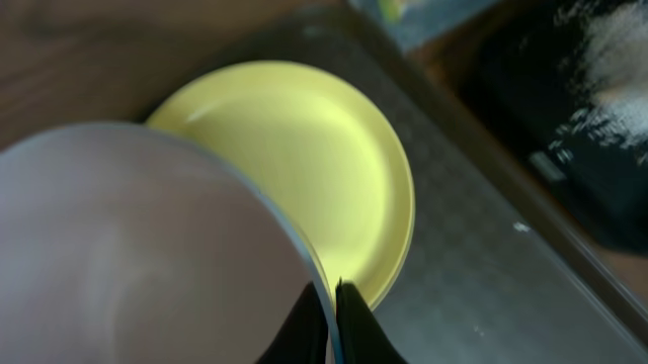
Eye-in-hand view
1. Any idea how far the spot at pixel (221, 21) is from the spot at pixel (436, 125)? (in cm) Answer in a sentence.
The Euclidean distance from the spot at pixel (221, 21) to the spot at pixel (436, 125) measures 19.0 cm.
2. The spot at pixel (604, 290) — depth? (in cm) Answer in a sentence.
The z-distance from the camera to the spot at pixel (604, 290) is 22.0 cm.
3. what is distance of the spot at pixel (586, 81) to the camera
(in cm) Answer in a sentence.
The depth at the spot at pixel (586, 81) is 25.6 cm.
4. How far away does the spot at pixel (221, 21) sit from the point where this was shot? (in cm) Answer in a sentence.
From the lens, the spot at pixel (221, 21) is about 26.5 cm away.
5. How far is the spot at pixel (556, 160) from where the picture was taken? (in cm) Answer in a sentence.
The spot at pixel (556, 160) appears at a camera distance of 21.7 cm.
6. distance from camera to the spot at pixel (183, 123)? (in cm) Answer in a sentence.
The spot at pixel (183, 123) appears at a camera distance of 22.9 cm.
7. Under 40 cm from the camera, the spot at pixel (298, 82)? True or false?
true
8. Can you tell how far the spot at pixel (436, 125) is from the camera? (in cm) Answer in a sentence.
Along the camera's viewing axis, the spot at pixel (436, 125) is 24.5 cm out.
